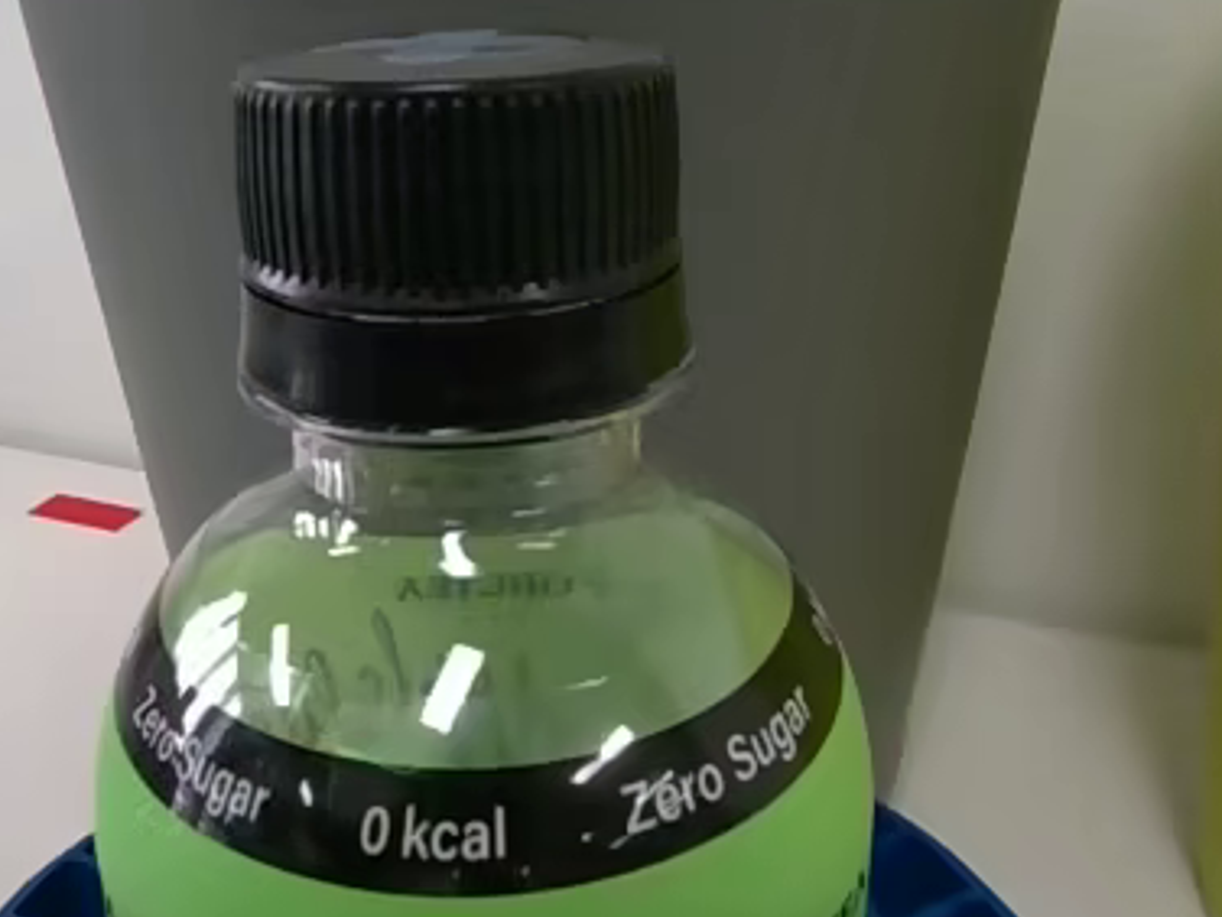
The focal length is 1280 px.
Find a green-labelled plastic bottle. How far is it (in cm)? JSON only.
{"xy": [489, 886], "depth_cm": 8.2}
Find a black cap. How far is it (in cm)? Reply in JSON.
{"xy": [463, 229], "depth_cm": 8.3}
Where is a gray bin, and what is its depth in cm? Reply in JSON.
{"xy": [862, 40], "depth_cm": 17.6}
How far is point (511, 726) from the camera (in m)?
0.085
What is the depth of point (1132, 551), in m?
0.378
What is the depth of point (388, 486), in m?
0.091
